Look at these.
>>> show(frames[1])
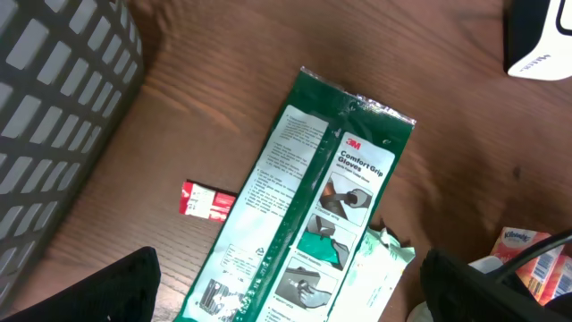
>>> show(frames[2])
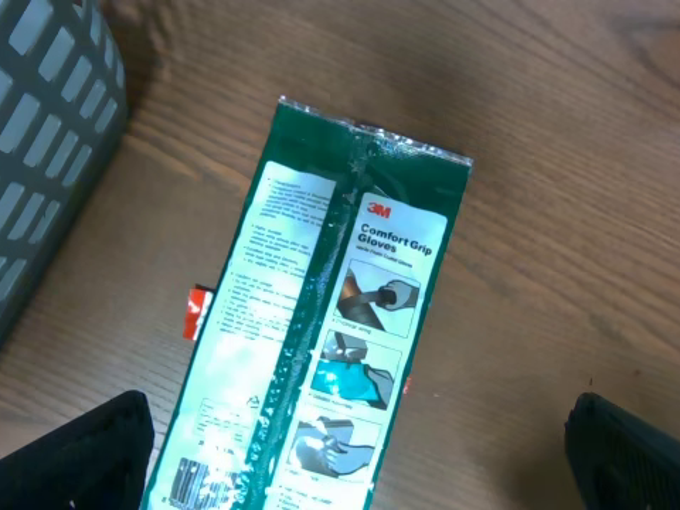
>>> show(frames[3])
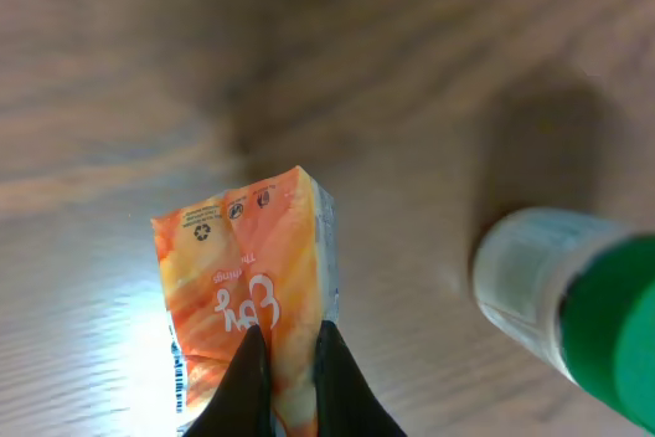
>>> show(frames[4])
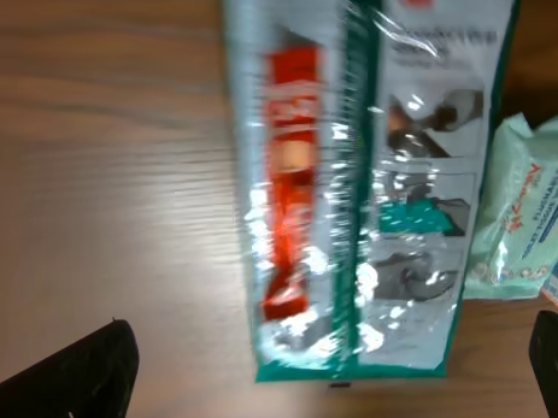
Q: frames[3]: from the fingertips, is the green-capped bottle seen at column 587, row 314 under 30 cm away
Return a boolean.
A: true
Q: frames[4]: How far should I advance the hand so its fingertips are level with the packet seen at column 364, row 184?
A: Measured along the approach axis, the fingertips are short of the packet seen at column 364, row 184 by 12.9 cm.
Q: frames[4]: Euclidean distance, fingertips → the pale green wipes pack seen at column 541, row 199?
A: The pale green wipes pack seen at column 541, row 199 lies roughly 17.5 cm from the fingertips.
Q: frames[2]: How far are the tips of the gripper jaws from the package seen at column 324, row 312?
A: The package seen at column 324, row 312 sits 20.1 cm from the gripper's fingertips.
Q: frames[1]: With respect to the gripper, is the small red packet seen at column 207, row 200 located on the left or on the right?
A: Measured against the claw, the small red packet seen at column 207, row 200 lies left.
